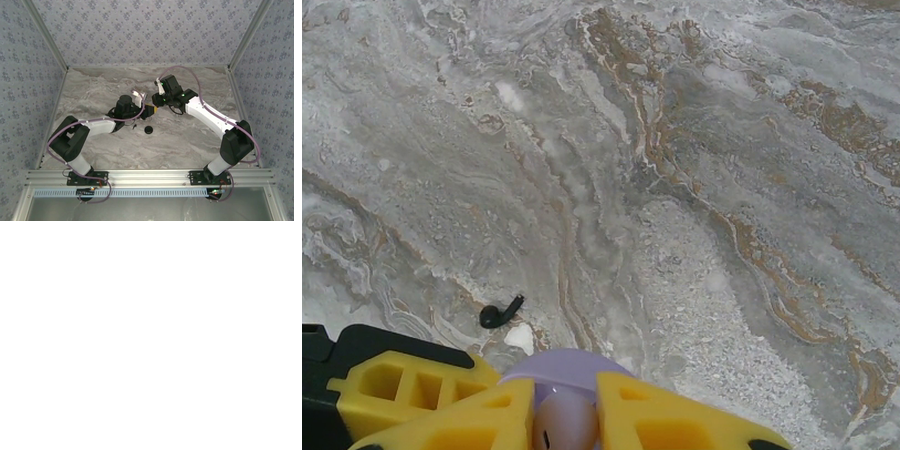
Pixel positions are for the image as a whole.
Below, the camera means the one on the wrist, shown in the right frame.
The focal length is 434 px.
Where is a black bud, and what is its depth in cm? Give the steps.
Location: (501, 315)
Edge pixels: (478, 321), (520, 307)
Span in the image = √((520 − 478)² + (321 − 307)²) = 44 px
Actual span ≈ 2.8 cm
Distance from the camera = focal length × actual span ÷ span in the image = 434 × 2.8 ÷ 44 = 27.6 cm
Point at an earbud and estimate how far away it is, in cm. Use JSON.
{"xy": [561, 432], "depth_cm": 8.5}
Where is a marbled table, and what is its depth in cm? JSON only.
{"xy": [703, 188], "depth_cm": 27.5}
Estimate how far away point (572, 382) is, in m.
0.093
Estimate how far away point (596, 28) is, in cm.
32.5
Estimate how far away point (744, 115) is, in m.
0.280
